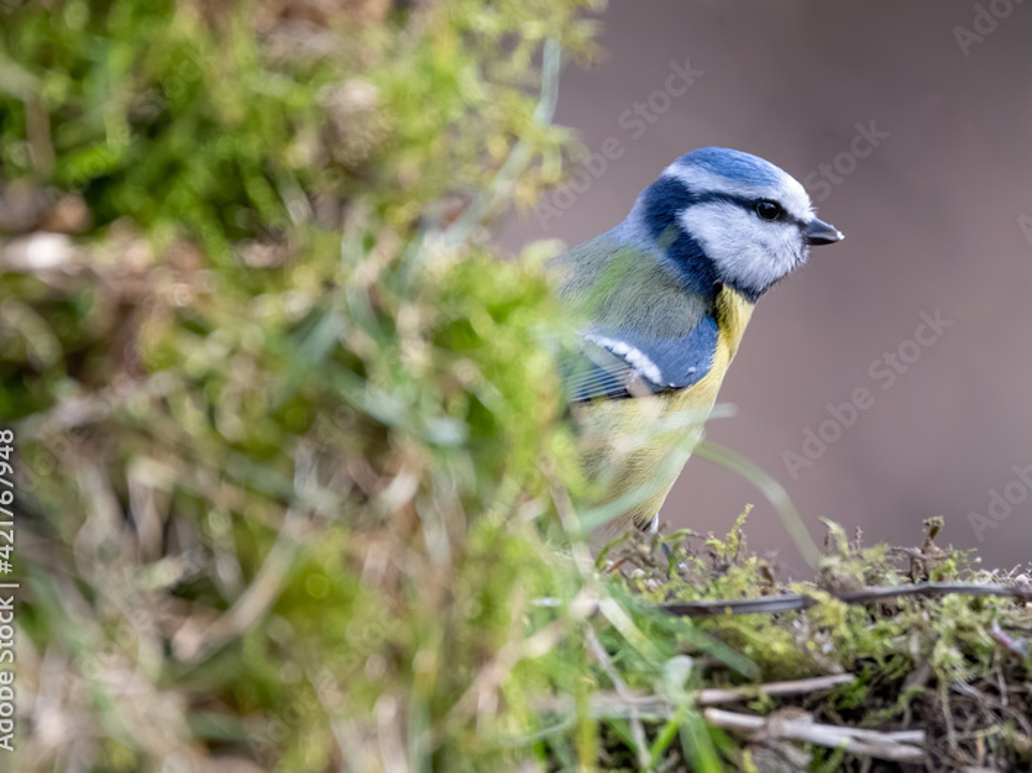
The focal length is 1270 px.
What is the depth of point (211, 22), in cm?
7.8
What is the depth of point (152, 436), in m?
0.076
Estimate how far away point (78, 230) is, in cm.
7.7
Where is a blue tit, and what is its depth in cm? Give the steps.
Location: (673, 314)
Endpoints: (600, 534), (746, 154)
Span in pixels = sqrt((746 - 600)^2 + (534 - 154)^2) = 407 px
True span: about 5.8 cm
Depth = focal length * true span / span in pixels = 1270 * 5.8 / 407 = 18.1 cm
